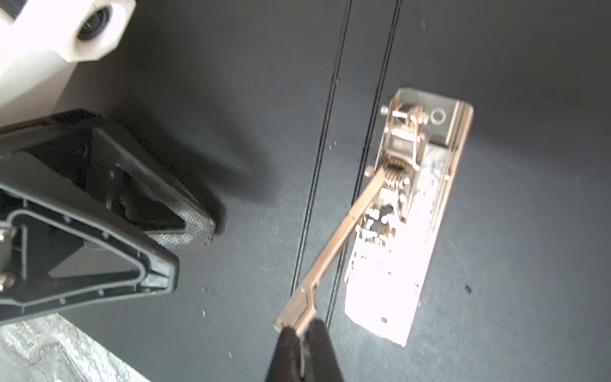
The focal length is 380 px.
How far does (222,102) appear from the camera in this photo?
18.4cm

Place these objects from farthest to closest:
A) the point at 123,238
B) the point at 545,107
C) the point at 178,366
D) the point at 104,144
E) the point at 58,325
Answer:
the point at 58,325, the point at 178,366, the point at 104,144, the point at 123,238, the point at 545,107

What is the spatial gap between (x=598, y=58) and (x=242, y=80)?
0.453 ft

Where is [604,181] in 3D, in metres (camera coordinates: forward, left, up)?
(0.129, -0.099, 0.004)

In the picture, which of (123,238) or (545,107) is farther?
(123,238)

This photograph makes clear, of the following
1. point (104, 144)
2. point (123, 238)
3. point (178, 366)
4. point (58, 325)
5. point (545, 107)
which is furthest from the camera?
point (58, 325)

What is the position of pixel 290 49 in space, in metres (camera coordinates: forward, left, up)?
(0.162, 0.007, 0.060)

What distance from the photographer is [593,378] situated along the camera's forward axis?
0.483 feet

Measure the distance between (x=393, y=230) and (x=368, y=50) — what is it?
70 millimetres

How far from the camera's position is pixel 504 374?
0.160m

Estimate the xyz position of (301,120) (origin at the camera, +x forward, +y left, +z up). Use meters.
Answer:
(0.168, 0.002, 0.031)

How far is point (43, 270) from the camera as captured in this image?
169 mm

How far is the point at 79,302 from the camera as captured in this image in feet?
0.531

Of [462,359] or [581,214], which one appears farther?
[462,359]

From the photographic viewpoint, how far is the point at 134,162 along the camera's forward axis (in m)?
0.191

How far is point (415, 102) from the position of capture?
0.146m

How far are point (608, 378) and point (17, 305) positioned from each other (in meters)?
0.221

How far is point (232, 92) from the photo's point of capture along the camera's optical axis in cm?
18.0

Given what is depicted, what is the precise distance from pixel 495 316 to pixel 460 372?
29mm

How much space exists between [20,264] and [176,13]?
125 millimetres

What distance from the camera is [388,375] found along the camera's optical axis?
0.183 m

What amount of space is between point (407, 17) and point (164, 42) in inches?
4.93

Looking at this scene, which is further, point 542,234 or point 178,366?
point 178,366
